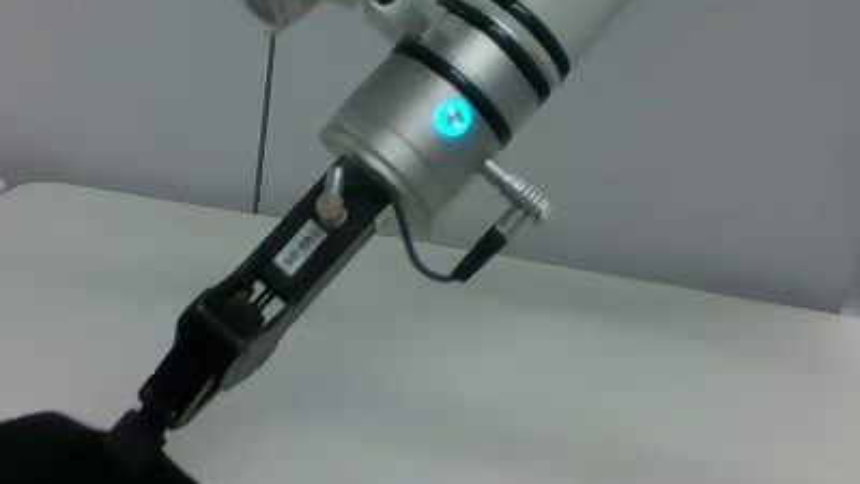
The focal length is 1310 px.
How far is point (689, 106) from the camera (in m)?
0.823
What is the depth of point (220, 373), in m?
0.487
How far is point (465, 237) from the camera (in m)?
0.871
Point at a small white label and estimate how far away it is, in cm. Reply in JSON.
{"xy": [295, 254], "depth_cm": 48.3}
